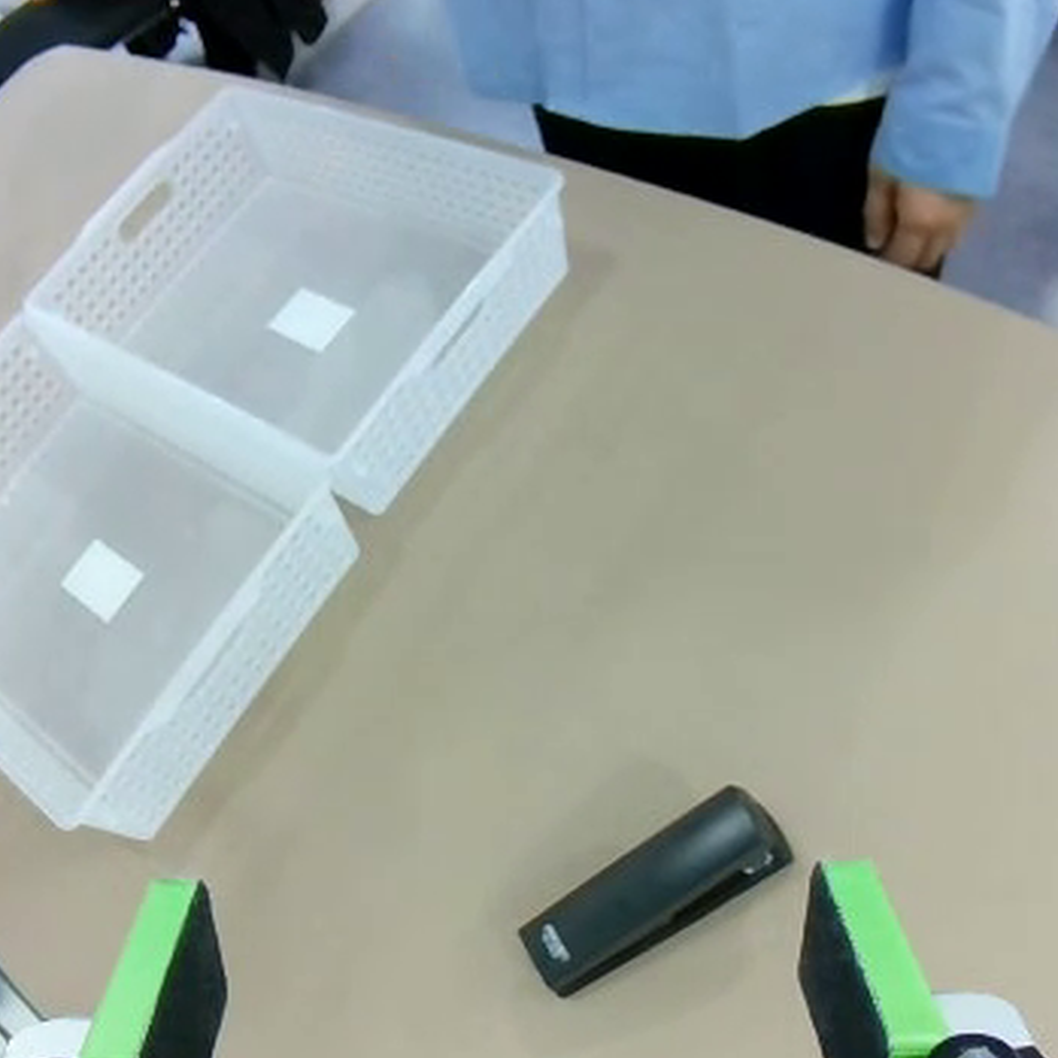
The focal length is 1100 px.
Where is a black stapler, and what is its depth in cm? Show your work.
Pixel: (653, 892)
Endpoints: (536, 966), (772, 816)
Span in the image = √((772 - 536)² + (966 - 816)²) = 280 px
Physical span ≈ 11.4 cm
Distance = focal length · physical span / span in the image = 1100 · 11.4 / 280 = 44.8 cm
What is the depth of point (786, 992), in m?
0.439
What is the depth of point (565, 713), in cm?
52.2
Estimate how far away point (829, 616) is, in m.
0.508
